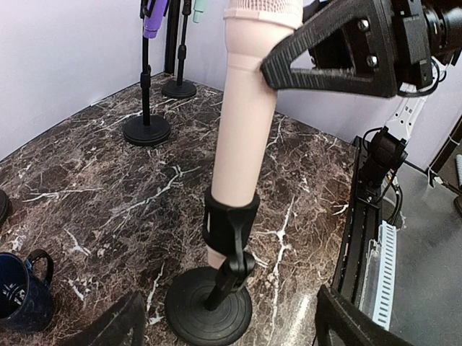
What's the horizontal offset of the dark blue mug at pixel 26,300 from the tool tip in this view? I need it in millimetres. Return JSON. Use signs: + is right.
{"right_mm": -215}
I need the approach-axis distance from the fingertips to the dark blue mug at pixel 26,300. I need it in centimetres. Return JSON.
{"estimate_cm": 4.6}
